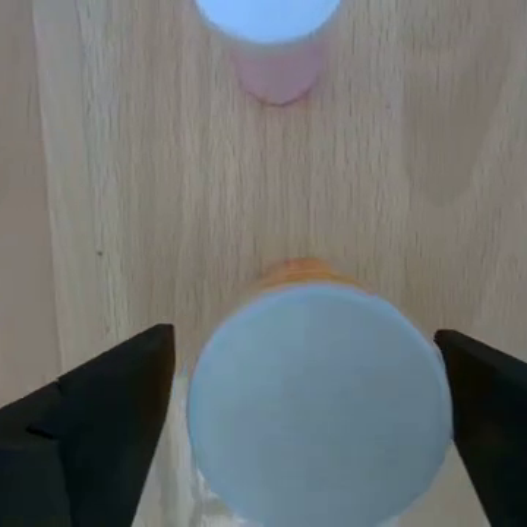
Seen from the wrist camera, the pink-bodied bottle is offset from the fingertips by 8 mm left.
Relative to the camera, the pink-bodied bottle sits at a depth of 76 mm.
